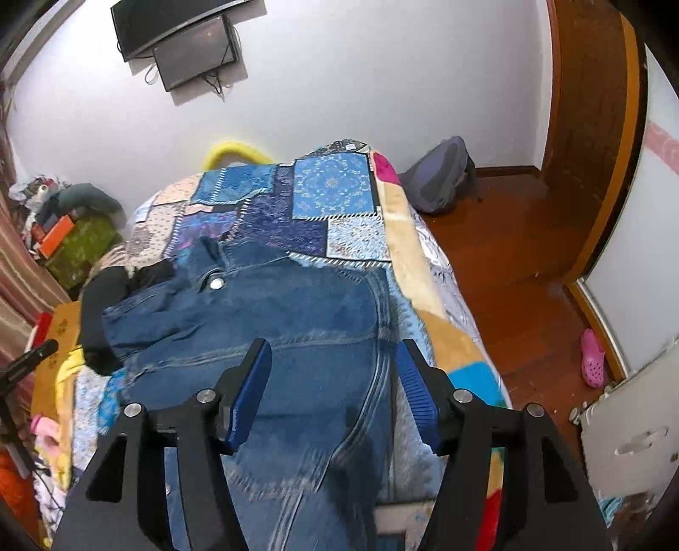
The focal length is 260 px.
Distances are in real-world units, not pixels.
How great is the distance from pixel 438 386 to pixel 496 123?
6.017 feet

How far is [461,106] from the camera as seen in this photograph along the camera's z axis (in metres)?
1.128

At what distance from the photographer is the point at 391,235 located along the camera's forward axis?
544 millimetres

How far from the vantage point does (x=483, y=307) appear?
2.937 feet

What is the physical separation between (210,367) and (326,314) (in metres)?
0.172

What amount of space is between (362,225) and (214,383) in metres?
0.427

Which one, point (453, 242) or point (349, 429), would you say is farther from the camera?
point (453, 242)

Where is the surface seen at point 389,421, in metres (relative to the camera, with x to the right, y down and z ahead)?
(0.053, 0.127, 0.208)

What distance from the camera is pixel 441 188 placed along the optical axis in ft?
3.838

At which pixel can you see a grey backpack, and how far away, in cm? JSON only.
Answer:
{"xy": [441, 178], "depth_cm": 115.2}

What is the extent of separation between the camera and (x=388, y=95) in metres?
1.092

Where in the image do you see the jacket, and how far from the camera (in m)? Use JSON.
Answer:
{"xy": [276, 322], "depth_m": 0.297}

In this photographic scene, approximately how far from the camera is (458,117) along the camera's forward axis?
1184 mm

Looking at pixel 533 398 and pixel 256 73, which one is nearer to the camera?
pixel 533 398

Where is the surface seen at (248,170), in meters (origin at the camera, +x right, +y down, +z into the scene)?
(-0.233, -0.311, 0.668)

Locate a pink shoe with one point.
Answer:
(592, 360)

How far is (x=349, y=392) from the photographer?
234 mm

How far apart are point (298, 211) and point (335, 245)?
0.147 m

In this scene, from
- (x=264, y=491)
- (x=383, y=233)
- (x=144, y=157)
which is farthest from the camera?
(x=144, y=157)

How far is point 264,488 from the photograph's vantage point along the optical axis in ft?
0.553
